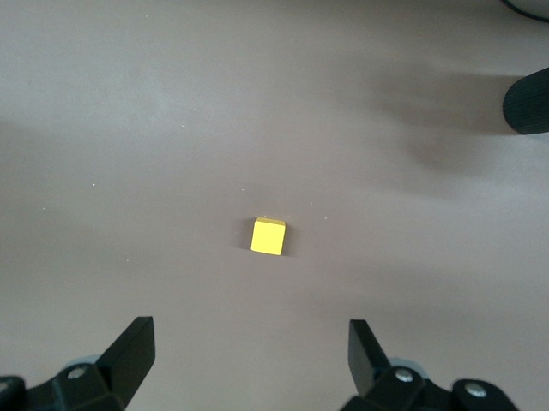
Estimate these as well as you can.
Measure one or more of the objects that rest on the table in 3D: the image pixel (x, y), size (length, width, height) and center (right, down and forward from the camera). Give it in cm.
yellow cube: [268, 235]; [5.2, 5.0, 5.0]; [-1.0, 4.9, 55.8] cm

